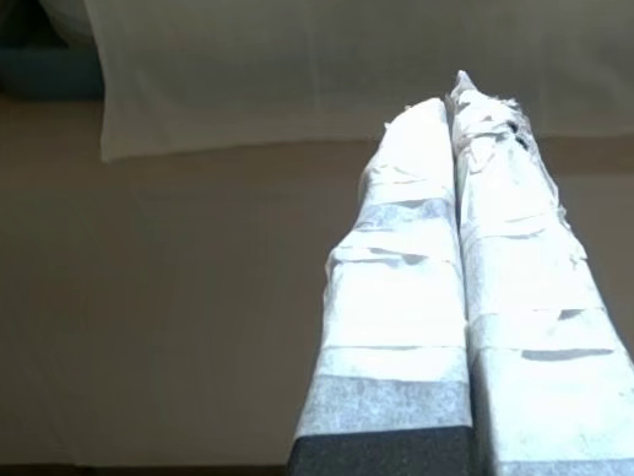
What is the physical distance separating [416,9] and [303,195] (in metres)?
0.14

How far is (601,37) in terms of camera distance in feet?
1.57

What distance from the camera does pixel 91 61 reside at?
0.54 meters

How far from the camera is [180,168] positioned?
510 millimetres

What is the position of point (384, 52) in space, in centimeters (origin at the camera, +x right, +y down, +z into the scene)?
(4.5, -12.3, 51.2)

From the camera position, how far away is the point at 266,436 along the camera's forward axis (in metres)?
0.70

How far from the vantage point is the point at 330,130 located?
51.7cm

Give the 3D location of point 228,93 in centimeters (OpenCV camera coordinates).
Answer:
(-5.7, -9.5, 51.9)

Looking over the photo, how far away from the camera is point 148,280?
1.847ft

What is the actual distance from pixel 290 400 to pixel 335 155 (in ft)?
0.79

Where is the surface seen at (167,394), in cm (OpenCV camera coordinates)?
(-11.9, 12.5, 66.4)

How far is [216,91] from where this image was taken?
51.9cm

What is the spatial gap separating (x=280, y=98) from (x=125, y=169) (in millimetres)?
109

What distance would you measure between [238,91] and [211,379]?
24.4 centimetres

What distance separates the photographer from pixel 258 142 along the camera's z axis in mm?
516

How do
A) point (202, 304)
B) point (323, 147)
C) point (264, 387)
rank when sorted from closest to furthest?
point (323, 147) → point (202, 304) → point (264, 387)

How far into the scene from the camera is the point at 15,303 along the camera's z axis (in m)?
0.59

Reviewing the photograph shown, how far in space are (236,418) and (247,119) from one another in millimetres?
282

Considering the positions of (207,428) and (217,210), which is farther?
(207,428)

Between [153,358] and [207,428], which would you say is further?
[207,428]

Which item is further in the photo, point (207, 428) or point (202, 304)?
point (207, 428)

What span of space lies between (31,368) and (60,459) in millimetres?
143

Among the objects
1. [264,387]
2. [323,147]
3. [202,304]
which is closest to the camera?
[323,147]
